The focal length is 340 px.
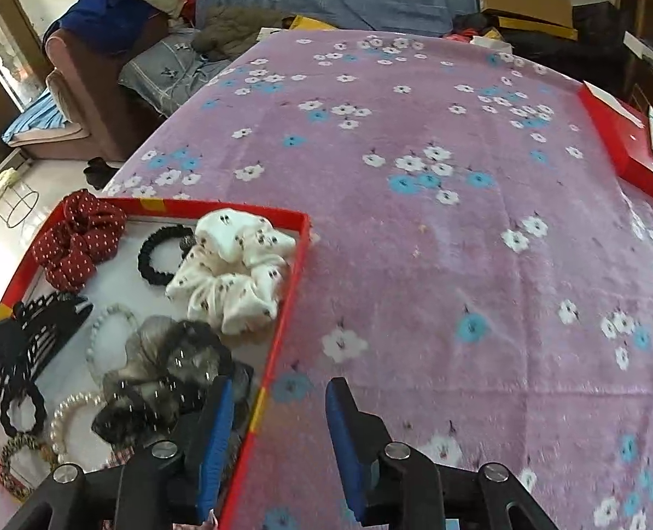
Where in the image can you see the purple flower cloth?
[448,250]

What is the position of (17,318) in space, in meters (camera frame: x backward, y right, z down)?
(-0.175, -0.236, 0.035)

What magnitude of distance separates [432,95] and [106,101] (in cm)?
165.4

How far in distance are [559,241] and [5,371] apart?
0.46m

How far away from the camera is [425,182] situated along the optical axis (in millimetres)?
288

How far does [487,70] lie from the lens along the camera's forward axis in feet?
1.43

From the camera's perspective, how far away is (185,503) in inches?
2.07

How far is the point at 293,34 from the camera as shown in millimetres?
537

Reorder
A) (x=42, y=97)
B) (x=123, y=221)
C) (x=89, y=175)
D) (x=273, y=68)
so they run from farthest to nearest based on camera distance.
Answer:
(x=42, y=97), (x=89, y=175), (x=273, y=68), (x=123, y=221)

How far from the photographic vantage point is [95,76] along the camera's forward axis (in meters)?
1.16

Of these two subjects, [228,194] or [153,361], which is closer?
[153,361]

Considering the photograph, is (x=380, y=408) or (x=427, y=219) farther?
(x=427, y=219)

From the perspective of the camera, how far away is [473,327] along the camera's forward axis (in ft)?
0.69

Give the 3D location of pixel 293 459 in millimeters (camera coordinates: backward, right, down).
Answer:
(-171, -16, 112)

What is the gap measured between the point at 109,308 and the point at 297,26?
150.8 centimetres

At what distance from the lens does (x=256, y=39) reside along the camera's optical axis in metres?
1.30

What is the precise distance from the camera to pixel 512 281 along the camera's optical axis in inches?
9.03

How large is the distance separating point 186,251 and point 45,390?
166 mm
